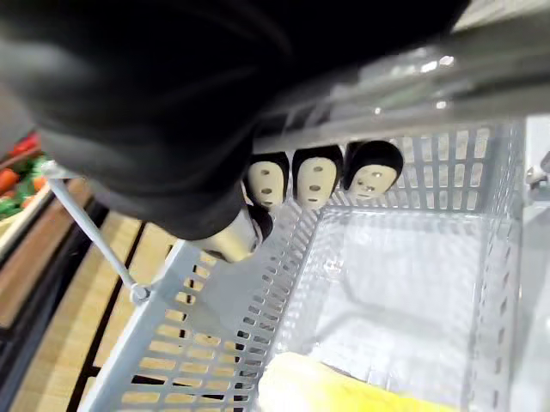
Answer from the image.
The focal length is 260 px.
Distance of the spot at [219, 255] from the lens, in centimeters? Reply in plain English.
Along the camera's viewing axis, the spot at [219, 255] is 10.3 centimeters out.
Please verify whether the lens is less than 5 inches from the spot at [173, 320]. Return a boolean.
false
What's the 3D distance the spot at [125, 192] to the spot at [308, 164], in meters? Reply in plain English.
The real-world distance between the spot at [125, 192] and the spot at [308, 164] is approximately 0.053 meters.
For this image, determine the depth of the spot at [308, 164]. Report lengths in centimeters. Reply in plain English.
From the lens, the spot at [308, 164] is about 8.4 centimeters away.
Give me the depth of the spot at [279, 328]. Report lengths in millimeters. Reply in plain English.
The z-distance from the camera to the spot at [279, 328] is 316 millimeters.
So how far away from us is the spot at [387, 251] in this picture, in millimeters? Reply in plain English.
The z-distance from the camera to the spot at [387, 251] is 319 millimeters.
